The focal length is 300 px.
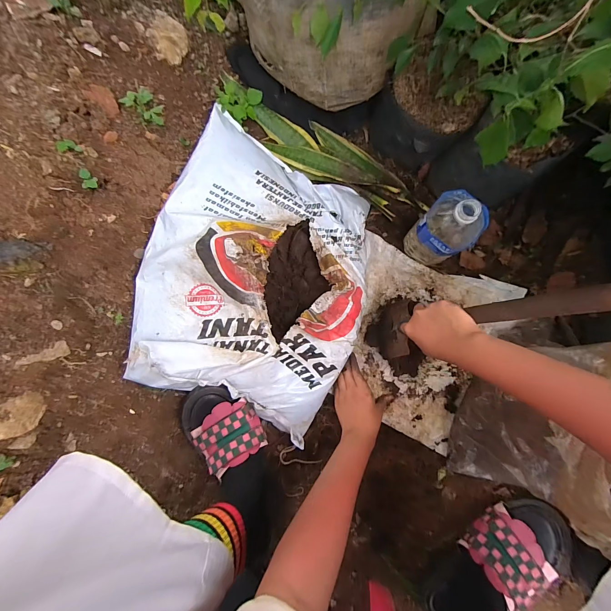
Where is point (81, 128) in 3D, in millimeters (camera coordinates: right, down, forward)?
(-332, -263, 449)

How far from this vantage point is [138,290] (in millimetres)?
482

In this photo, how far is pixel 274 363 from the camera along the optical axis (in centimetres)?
51.3

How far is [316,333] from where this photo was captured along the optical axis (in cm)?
50.8

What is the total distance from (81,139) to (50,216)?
0.400 ft

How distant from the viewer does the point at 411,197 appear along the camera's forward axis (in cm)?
60.8

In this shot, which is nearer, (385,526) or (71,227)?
(71,227)

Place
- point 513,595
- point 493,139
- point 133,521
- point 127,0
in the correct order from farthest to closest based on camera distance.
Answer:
point 127,0 > point 513,595 > point 493,139 > point 133,521

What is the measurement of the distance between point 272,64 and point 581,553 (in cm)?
92.7

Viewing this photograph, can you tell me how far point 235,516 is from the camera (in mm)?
401

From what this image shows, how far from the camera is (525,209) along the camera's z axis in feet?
1.900

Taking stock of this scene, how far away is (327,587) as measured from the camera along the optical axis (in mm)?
304

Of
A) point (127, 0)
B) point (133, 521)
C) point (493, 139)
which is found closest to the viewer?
point (133, 521)

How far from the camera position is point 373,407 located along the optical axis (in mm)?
522

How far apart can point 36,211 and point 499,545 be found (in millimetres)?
834

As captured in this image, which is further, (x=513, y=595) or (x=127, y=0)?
(x=127, y=0)

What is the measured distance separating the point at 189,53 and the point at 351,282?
534mm

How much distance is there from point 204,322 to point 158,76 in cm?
45.6

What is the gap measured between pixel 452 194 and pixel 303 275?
0.269m

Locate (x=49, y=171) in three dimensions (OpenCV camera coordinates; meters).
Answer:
(-0.354, -0.185, 0.418)

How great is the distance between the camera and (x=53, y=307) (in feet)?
1.458

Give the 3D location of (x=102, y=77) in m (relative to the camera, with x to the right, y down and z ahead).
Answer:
(-0.335, -0.375, 0.497)

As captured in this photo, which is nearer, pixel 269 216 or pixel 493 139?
pixel 493 139
